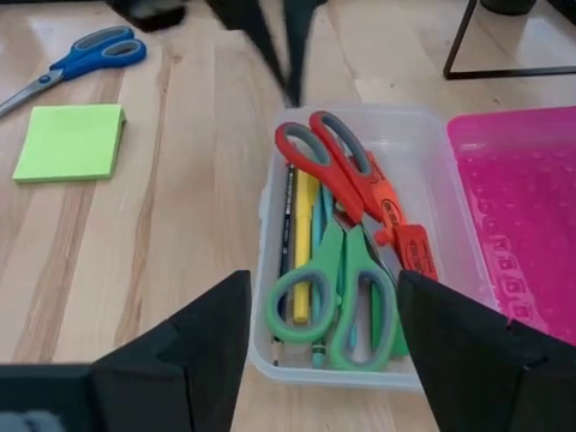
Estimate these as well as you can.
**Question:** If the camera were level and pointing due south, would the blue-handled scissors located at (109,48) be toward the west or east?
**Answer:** east

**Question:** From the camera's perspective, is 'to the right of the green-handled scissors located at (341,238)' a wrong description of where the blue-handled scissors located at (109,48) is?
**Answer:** yes

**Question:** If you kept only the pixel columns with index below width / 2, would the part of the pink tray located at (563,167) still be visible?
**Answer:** no

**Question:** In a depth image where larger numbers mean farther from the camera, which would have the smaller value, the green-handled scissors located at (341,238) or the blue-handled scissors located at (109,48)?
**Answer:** the green-handled scissors

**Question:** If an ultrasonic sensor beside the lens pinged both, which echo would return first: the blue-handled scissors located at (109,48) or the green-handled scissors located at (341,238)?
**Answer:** the green-handled scissors

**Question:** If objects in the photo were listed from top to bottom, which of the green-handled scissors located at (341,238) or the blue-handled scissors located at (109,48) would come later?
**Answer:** the green-handled scissors

